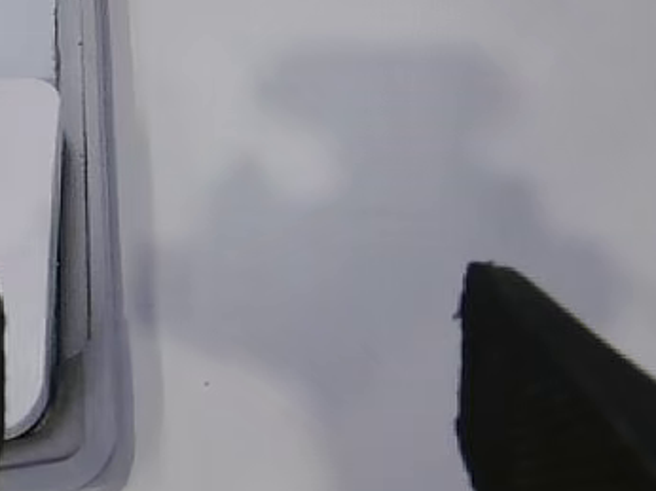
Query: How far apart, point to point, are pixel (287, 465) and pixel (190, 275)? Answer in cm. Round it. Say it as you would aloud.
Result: seven centimetres
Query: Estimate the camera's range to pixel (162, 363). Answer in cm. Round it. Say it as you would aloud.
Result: thirty-two centimetres
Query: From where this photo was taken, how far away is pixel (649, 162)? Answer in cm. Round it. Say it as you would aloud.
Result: thirty-eight centimetres
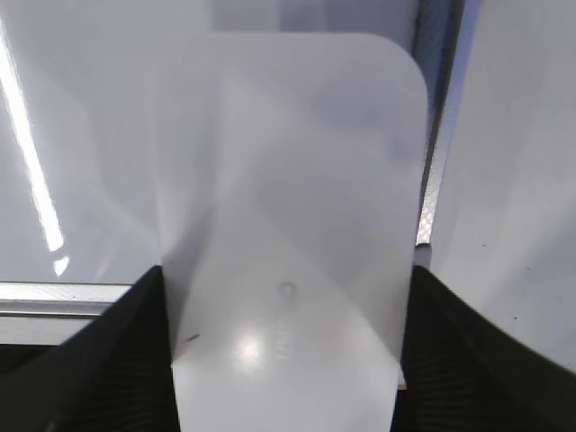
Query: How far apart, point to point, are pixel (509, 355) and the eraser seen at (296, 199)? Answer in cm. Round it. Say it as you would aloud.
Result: five centimetres
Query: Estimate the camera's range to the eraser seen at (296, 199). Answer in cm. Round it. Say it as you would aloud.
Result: ten centimetres
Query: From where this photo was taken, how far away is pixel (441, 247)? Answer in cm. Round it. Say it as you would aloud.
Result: twenty-one centimetres
